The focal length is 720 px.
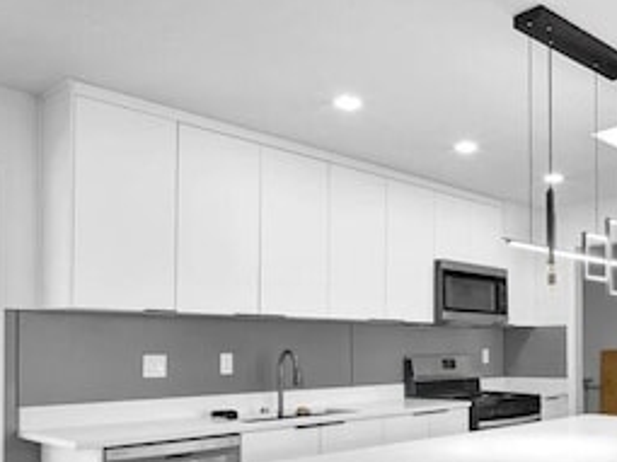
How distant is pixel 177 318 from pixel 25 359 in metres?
0.76

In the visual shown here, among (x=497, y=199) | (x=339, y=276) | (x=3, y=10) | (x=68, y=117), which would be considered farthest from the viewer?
(x=497, y=199)

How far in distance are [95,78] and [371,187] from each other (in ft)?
5.65

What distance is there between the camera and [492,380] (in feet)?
18.6

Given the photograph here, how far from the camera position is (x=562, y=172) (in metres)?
4.57

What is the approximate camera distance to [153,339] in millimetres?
3942

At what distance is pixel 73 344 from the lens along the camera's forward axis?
3693mm

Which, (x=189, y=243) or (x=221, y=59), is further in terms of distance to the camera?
(x=189, y=243)

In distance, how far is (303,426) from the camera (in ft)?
11.7

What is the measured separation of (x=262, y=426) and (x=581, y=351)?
316 centimetres

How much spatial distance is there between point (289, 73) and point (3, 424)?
1952mm

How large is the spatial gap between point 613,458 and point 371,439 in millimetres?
2004

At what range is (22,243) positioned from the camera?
3580mm

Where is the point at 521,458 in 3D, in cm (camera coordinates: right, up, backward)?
(67, -73, -216)

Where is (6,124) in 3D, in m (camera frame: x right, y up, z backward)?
(-1.26, 0.43, -3.64)

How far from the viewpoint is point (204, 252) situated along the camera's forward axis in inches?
148

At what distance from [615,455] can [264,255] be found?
232cm

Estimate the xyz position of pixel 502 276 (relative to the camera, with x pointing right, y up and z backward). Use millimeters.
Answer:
(1459, -338, -5285)

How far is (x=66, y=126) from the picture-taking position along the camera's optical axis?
11.4 ft

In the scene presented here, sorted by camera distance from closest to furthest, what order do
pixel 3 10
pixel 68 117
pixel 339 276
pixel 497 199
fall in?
1. pixel 3 10
2. pixel 68 117
3. pixel 339 276
4. pixel 497 199

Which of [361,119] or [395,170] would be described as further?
[395,170]

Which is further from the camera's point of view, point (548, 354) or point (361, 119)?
point (548, 354)

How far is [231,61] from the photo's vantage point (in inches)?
124
